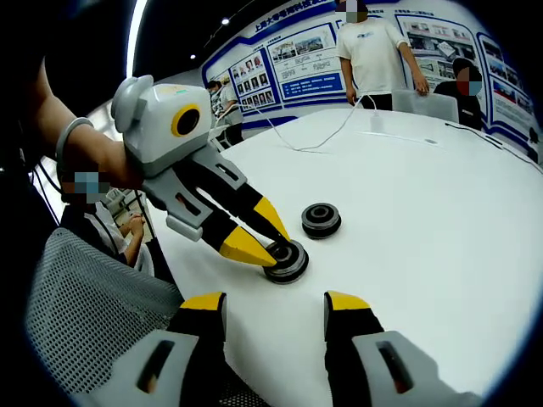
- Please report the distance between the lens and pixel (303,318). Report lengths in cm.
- 12.3 cm
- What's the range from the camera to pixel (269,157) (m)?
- 0.448 m
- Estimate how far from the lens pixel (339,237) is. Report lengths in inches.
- 7.2 in
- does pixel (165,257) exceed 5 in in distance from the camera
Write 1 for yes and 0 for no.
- 1
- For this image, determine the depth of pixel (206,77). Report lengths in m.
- 3.233 m
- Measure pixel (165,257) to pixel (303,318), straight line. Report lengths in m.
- 0.216 m
